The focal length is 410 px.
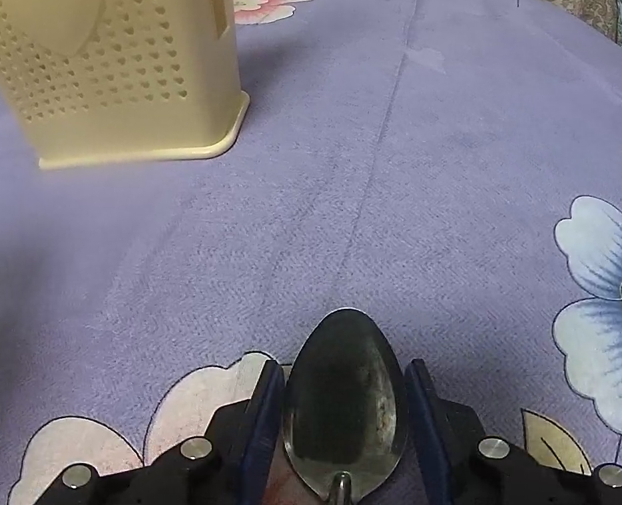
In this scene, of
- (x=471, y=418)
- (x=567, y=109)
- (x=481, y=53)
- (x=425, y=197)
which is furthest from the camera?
(x=481, y=53)

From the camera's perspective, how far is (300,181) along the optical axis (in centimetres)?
18.3

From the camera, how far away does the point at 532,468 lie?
0.066 meters

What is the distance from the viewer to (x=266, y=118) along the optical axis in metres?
0.216

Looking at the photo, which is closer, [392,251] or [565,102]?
[392,251]

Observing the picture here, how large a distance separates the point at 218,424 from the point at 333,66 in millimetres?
229

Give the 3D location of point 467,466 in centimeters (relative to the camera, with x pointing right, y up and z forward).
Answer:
(3.2, -4.5, 7.4)

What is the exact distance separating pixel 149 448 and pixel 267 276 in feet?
0.248

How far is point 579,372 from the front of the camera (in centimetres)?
11.8

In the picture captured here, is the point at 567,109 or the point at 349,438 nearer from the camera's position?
the point at 349,438

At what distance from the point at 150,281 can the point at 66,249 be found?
56 millimetres

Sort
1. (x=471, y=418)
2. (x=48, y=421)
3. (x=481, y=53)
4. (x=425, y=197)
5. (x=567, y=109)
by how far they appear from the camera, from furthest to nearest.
1. (x=481, y=53)
2. (x=567, y=109)
3. (x=425, y=197)
4. (x=48, y=421)
5. (x=471, y=418)

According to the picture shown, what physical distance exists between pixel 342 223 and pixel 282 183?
0.120 ft

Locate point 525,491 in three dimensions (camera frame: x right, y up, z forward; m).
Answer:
(0.040, -0.046, 0.060)

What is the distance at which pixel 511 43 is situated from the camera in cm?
27.2

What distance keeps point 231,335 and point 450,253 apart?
0.088 m

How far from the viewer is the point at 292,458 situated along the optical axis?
10.5 cm

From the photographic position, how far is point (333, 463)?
103 mm

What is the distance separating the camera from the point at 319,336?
117 mm

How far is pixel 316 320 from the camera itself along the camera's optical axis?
140 millimetres

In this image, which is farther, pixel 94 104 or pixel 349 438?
pixel 94 104

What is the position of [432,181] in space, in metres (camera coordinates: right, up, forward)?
(0.055, 0.033, 0.178)

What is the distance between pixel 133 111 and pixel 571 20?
434 millimetres
